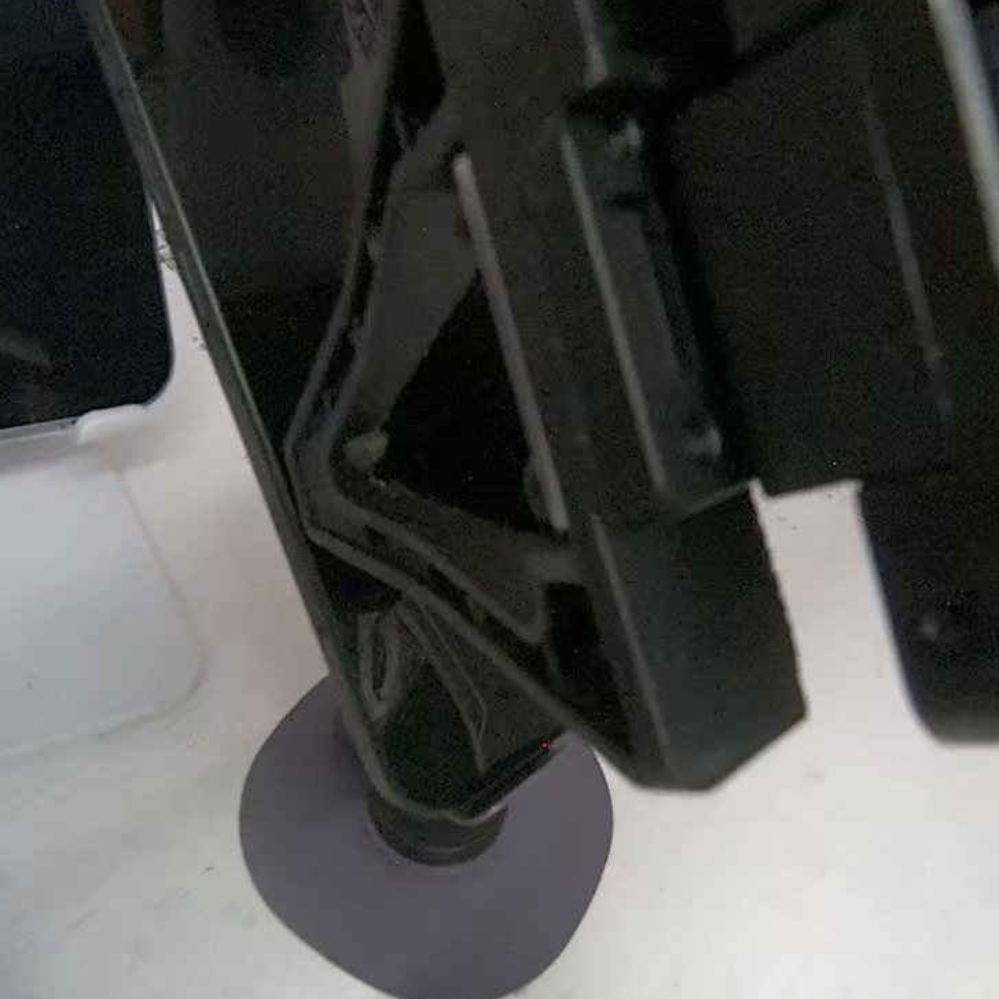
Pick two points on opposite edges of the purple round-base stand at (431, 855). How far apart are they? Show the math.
True size: about 8.1 cm
Edges: (239, 807), (592, 897)
Size in the image = sqrt((592 - 239)^2 + (897 - 807)^2) = 364 px
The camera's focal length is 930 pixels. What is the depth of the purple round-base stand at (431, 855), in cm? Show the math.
Distance = focal length * true size / size in the image = 930 * 8.1 / 364 = 20.7 cm
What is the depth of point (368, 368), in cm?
10.6
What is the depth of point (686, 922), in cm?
21.5
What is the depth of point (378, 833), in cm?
20.7
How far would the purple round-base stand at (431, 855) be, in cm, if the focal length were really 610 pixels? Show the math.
Distance = focal length * true size / size in the image = 610 * 8.1 / 364 = 13.6 cm
